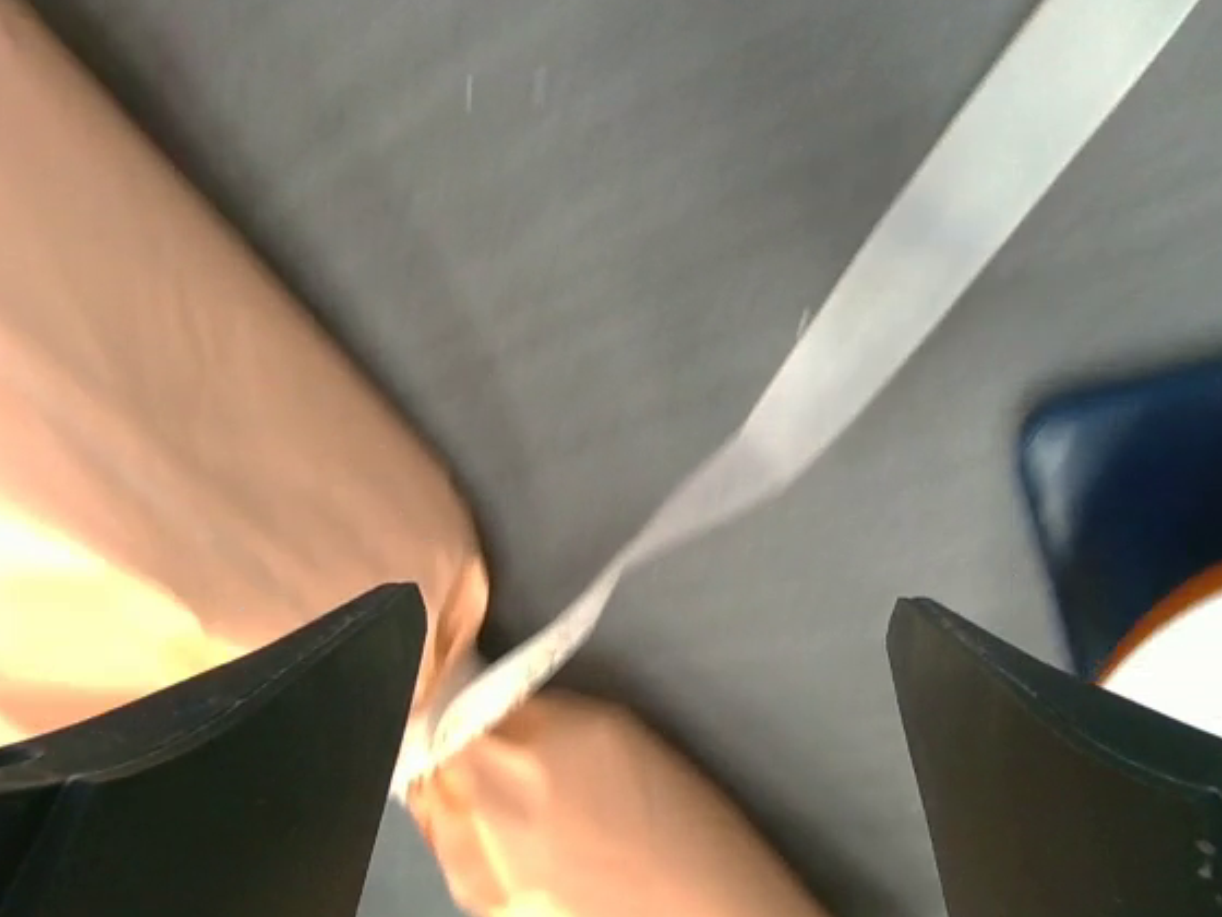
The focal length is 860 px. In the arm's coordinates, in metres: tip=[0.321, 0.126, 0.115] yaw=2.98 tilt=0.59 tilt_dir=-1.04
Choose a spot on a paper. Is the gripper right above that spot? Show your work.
Paper: pixel (140, 420)
Where the gripper would land: (800, 431)
Gap right in the image ≈ -0.152 m
Gap up in the image ≈ 0.007 m
Image right, in the arm's axes = (cos(yaw), sin(yaw)) = (cos(2.98), sin(2.98)) = (-0.987, 0.161)
Image up, in the arm's axes = (-sin(yaw), cos(yaw)) = (-0.161, -0.987)
Move = gap right × image right + gap up × image up = -0.152 × (-0.987, 0.161) + 0.007 × (-0.161, -0.987) = (0.149, -0.031) m
Goal = tip + move = (0.321, 0.126) + (0.149, -0.031) = (0.470, 0.095) m
Length of the move = √(0.149² + (-0.031)²) = 0.152 m
Lined up (within 0.02 m)? 0.152 ≥ 0.02, so no
